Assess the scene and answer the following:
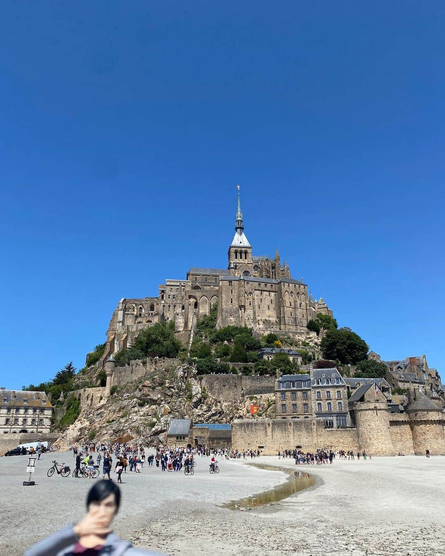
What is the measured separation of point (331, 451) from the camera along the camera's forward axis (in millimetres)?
46281

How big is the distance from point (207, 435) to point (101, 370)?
34.1m

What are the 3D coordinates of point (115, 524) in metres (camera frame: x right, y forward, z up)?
(-3.15, 13.23, -7.24)

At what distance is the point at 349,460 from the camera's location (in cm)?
4303

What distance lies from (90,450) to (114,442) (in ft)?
10.4

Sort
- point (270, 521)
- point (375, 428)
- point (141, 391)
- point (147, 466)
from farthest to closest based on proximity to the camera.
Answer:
point (141, 391), point (375, 428), point (147, 466), point (270, 521)

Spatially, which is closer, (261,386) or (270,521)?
(270,521)

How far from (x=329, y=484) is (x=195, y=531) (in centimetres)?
1472

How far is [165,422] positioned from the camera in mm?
54469

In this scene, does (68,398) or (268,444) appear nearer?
(268,444)

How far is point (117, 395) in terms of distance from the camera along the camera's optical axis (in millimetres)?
63156

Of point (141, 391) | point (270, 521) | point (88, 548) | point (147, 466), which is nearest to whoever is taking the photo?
point (88, 548)

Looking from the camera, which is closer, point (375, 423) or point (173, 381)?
point (375, 423)

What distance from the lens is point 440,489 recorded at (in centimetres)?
2188

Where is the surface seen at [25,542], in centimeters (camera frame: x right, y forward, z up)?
(-460, 1055, -619)

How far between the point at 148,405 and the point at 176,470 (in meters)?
25.4

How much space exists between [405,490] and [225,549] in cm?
1452

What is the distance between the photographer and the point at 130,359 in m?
73.9

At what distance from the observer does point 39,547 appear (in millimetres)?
2848

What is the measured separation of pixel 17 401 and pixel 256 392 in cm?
3617

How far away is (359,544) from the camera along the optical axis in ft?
38.1

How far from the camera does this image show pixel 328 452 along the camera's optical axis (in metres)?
46.6

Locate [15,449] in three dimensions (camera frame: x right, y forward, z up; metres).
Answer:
(-23.39, 51.03, -19.38)
